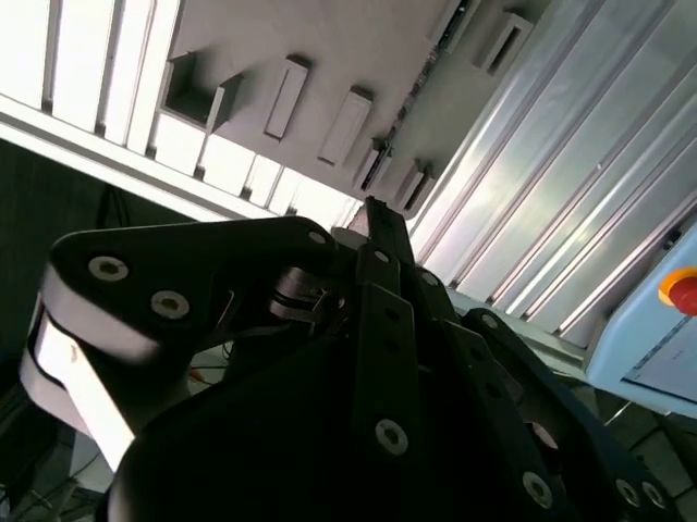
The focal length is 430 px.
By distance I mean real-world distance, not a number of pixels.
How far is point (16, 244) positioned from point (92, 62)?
54.67 inches

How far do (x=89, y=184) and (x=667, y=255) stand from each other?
53.53 inches

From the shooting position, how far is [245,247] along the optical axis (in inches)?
3.80

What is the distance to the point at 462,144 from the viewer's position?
1.055 ft

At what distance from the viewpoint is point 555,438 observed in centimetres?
9.6

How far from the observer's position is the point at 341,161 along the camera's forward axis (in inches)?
12.42

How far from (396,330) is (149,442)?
0.165 ft

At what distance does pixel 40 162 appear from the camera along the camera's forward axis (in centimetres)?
121.2

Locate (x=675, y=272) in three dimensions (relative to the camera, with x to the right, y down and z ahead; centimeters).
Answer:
(25.3, 1.1, 32.9)

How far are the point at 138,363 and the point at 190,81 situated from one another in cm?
28.0

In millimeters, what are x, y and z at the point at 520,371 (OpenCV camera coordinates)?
(44, 29, 108)

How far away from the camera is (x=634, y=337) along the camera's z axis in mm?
365

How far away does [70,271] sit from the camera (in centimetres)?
7.0

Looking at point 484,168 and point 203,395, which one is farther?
point 484,168

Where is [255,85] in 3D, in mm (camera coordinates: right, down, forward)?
(-64, -121, 300)

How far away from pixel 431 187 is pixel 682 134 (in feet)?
0.613

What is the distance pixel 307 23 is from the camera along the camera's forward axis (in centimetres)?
27.7

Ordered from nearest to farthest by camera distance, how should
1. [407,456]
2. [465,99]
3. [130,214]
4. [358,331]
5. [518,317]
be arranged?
[407,456] → [358,331] → [465,99] → [518,317] → [130,214]

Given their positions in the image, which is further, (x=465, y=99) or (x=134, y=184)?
(x=134, y=184)

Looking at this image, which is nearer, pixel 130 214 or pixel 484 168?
pixel 484 168

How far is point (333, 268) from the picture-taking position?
0.116 metres

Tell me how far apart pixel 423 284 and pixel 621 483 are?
0.205ft

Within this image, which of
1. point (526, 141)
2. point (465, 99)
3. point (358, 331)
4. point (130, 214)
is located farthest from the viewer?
point (130, 214)
